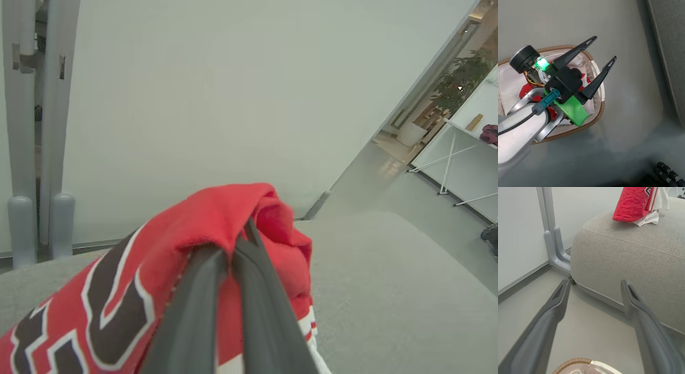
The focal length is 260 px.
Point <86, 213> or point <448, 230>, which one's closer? point <86, 213>
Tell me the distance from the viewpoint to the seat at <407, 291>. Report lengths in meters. 0.52
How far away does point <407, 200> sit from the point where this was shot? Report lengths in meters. 2.53
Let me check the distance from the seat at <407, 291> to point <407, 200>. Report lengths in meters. 2.33
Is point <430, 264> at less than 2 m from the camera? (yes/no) yes
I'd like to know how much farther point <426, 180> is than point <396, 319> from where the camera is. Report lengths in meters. 2.94
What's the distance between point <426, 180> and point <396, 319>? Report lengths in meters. 3.54
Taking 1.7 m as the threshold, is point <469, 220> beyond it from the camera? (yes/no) yes
